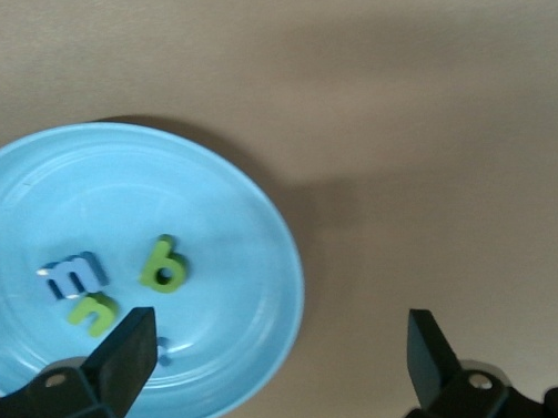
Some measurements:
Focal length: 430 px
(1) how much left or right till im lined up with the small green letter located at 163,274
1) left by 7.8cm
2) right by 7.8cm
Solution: 1)
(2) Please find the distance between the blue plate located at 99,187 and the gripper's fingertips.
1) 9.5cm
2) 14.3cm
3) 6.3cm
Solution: 2)
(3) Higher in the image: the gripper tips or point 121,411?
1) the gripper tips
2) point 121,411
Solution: 1)
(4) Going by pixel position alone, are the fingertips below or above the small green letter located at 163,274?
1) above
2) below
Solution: 2)
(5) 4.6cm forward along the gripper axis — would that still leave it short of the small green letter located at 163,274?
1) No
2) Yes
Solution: 2)
